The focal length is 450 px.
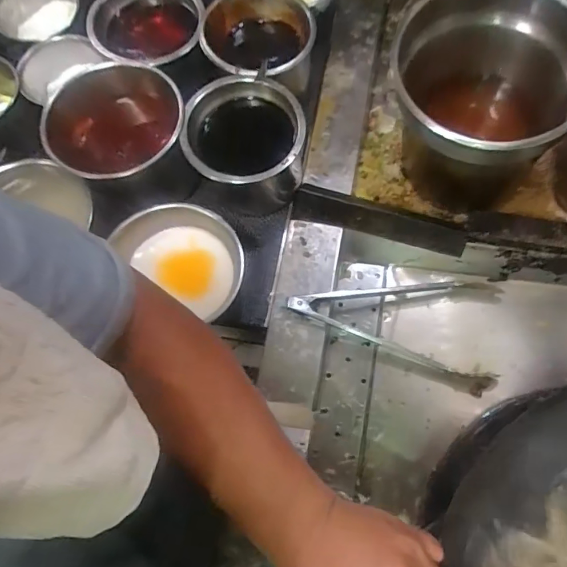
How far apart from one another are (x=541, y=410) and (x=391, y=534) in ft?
0.68

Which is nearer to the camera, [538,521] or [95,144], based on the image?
[538,521]

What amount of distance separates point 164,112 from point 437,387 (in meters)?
0.55

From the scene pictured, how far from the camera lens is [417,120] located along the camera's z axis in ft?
1.62

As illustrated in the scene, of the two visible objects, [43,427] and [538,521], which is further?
[538,521]

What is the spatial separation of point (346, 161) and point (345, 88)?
0.478ft

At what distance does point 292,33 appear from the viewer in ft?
2.25

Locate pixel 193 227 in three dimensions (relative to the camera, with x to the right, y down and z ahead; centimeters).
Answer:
(-11.4, -7.3, 63.3)

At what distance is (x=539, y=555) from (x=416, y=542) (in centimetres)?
21.2

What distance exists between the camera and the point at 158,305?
0.34m

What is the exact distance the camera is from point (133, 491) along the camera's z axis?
0.21m

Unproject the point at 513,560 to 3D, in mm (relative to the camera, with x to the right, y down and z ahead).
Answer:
(237, 286, 422)

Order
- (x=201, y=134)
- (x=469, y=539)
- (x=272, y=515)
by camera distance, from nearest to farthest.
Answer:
(x=272, y=515) < (x=469, y=539) < (x=201, y=134)

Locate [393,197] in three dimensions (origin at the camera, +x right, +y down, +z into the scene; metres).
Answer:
(0.171, -0.130, 0.677)

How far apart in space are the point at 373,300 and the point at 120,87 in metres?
0.47

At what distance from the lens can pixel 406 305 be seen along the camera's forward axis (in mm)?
632

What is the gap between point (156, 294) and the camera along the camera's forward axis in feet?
1.15

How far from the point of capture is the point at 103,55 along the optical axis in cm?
69.5

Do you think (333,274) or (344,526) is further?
(333,274)

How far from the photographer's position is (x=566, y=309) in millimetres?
586

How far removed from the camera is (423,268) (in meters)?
0.64

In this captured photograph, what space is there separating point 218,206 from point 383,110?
1.063ft

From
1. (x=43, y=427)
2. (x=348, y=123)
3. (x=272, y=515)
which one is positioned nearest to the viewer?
(x=43, y=427)
